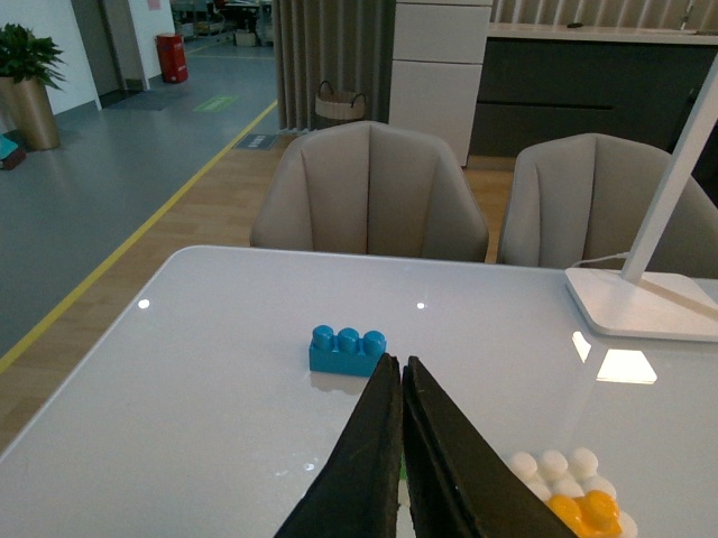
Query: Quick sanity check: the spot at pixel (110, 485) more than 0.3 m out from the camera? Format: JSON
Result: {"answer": true}
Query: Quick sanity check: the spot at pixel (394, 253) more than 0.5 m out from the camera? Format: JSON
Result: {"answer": true}
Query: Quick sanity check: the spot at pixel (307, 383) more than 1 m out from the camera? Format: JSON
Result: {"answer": false}
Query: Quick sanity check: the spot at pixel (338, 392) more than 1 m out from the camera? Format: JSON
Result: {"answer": false}
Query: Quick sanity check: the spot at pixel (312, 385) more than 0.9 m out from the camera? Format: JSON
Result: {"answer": false}
